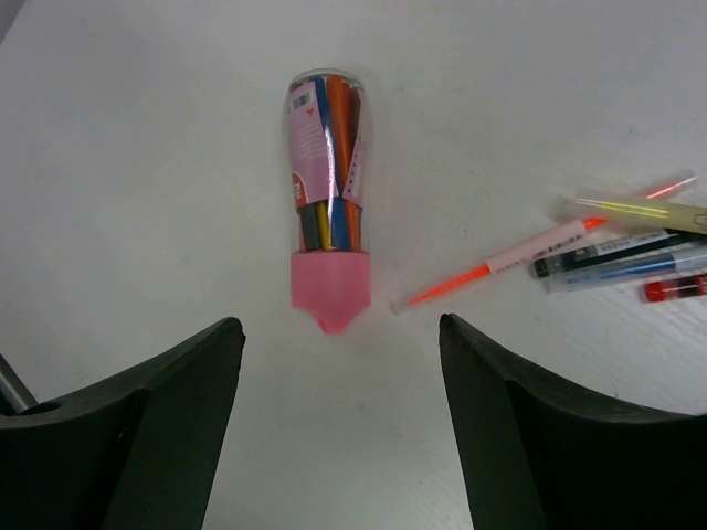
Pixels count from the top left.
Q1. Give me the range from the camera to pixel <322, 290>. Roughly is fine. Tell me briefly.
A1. In camera coordinates, pixel <322, 290> has a depth of 21 centimeters.

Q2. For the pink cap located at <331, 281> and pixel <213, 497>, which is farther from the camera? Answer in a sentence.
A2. Of the pink cap located at <331, 281> and pixel <213, 497>, the one farther from the camera is pixel <213, 497>.

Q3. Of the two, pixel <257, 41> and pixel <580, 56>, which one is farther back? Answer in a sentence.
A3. Of pixel <257, 41> and pixel <580, 56>, the one with the larger depth is pixel <257, 41>.

